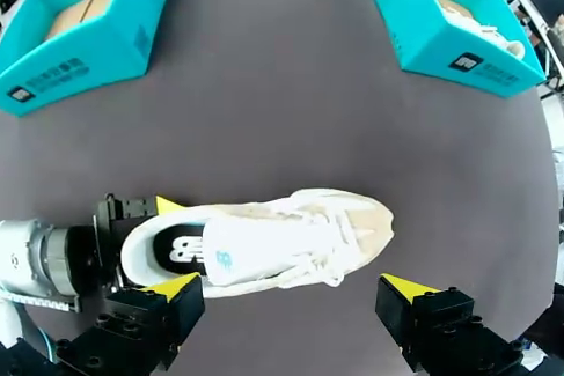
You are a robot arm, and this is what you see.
Q: Estimate the physical length of the white tongue seen at x=244, y=249 from the picture. Answer in meters. Tell me briefly.
A: Looks like 0.100 metres.
Q: How wide should I open the fingers to get around the shoe seen at x=309, y=237? Answer in meters. Tell me briefly.
A: Just about 0.081 metres.
Q: How wide should I open the fingers to get around the white tongue seen at x=244, y=249? Answer in meters. Tell me briefly.
A: It measures about 0.052 metres.
Q: what depth is the white tongue seen at x=244, y=249 at
Answer in meters. Tell me briefly.
A: Its depth is about 0.208 metres.
